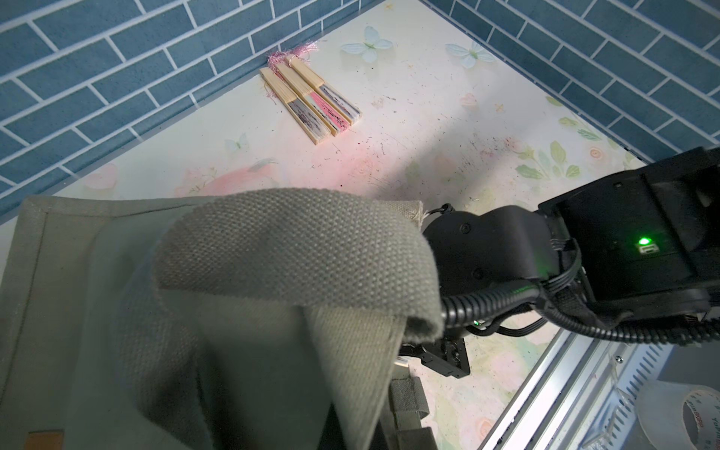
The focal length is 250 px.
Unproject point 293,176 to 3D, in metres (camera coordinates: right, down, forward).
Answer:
(-0.106, -0.108, 0.452)

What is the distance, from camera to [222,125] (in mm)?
476

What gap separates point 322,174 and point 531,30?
56.2 centimetres

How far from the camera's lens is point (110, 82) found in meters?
0.40

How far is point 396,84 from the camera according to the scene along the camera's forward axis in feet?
1.77

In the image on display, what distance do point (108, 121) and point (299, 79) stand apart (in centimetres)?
33.5

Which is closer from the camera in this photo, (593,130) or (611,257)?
(611,257)

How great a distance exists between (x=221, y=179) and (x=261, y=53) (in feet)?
0.93

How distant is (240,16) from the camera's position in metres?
0.46

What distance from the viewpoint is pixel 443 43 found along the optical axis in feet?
1.96

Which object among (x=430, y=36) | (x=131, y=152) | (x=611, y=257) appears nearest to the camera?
(x=611, y=257)

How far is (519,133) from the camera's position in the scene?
0.52 metres

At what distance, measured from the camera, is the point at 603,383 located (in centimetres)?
37.6

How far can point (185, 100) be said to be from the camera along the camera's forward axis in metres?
0.49

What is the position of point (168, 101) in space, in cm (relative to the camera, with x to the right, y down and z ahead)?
(-34.2, -24.4, 47.1)

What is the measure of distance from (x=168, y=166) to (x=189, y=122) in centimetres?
9.2

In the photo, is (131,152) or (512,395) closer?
(512,395)
